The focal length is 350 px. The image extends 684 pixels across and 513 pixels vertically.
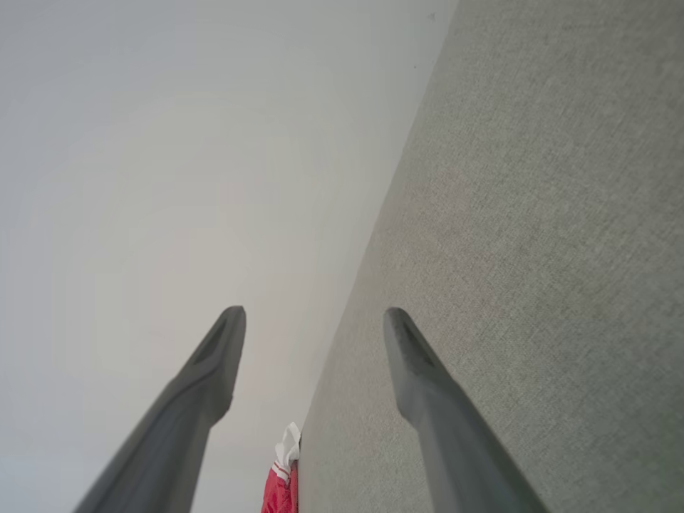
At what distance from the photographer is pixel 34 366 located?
26.85 inches

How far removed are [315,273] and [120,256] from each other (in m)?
0.351

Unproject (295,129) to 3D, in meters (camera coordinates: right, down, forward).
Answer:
(-0.071, -0.193, 0.536)

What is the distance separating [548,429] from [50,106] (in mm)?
643

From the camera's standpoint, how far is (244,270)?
0.653 m

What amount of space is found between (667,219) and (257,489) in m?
1.213

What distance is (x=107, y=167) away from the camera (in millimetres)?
515

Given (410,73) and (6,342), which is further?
(6,342)

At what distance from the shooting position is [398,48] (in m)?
0.498

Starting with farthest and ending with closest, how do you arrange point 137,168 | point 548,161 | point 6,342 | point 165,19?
1. point 6,342
2. point 137,168
3. point 165,19
4. point 548,161

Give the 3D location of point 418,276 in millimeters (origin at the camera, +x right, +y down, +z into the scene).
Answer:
(55, 15, 262)

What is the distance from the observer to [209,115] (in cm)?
50.6

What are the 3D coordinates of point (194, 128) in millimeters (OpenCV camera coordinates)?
(-220, -190, 511)

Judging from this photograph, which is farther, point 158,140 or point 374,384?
point 158,140

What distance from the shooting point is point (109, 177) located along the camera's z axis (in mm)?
522

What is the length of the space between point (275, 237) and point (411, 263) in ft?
1.276

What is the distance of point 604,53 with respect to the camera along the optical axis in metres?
0.149

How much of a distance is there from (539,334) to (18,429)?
1125mm

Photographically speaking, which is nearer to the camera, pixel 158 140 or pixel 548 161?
pixel 548 161

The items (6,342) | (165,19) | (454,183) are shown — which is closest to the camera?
(454,183)

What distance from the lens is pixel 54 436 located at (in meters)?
0.817

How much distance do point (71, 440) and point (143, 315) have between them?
1.637 feet

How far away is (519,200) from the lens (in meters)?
0.181
